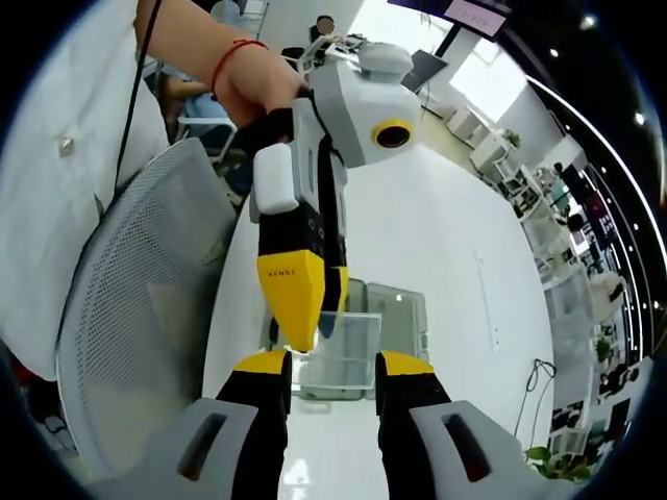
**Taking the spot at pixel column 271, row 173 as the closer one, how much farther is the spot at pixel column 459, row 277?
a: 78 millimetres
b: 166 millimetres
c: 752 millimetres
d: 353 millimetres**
d

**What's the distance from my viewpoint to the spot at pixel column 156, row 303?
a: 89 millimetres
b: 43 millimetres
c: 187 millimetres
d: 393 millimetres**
c

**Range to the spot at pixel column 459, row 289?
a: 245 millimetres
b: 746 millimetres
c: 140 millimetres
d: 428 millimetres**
d

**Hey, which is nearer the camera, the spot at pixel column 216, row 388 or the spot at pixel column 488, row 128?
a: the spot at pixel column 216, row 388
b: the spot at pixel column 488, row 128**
a

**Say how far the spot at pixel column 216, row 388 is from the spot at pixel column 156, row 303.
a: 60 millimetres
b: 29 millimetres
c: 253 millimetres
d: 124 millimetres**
d

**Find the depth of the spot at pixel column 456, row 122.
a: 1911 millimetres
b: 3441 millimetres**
b

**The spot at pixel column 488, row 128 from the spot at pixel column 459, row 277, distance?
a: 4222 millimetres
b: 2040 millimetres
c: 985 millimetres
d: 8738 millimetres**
a

